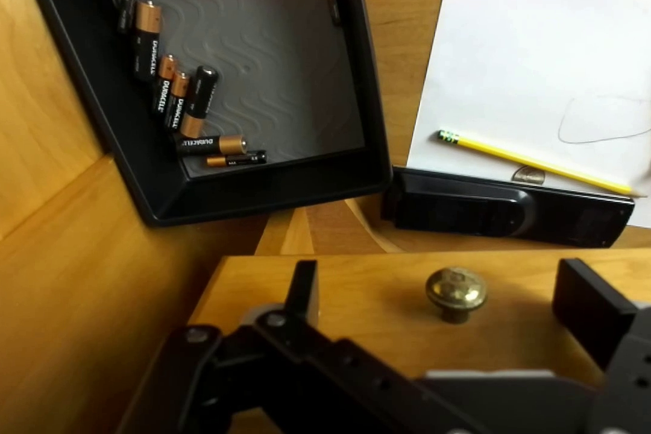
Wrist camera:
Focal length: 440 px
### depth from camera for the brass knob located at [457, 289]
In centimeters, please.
15.3

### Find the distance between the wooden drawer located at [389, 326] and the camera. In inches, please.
6.2

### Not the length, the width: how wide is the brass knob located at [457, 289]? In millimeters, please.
18

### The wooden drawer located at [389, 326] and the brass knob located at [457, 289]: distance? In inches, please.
1.1

